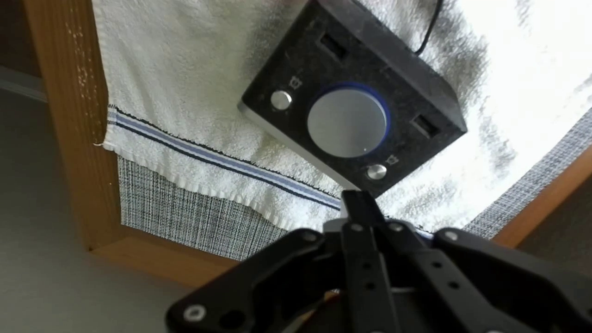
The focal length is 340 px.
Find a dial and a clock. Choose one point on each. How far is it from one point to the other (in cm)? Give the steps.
Dial: pixel (348, 122), depth ≈ 16.6 cm
Clock: pixel (354, 97), depth ≈ 15.8 cm
Difference across the image ≈ 1.0 cm
Depth difference = 16.6 - 15.8 = 0.8 cm
Distance = √(difference across the image² + depth difference²) = √(1.0² + 0.8²) = 1.3 cm
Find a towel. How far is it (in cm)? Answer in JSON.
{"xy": [194, 83], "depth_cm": 24.2}
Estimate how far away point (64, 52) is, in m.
0.251
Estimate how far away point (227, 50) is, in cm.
22.2
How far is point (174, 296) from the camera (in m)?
0.627
